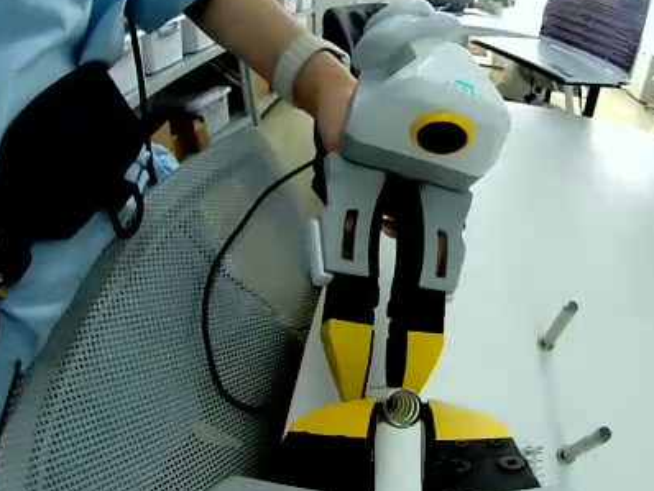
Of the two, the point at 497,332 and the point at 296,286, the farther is the point at 296,286.
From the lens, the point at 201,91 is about 1.906 m away.
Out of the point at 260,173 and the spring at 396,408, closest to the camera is the spring at 396,408.
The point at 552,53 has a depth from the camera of 0.664 m.
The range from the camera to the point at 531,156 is 0.476 m.
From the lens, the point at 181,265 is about 0.249 m away.
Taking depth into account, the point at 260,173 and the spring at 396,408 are 0.255 m apart.
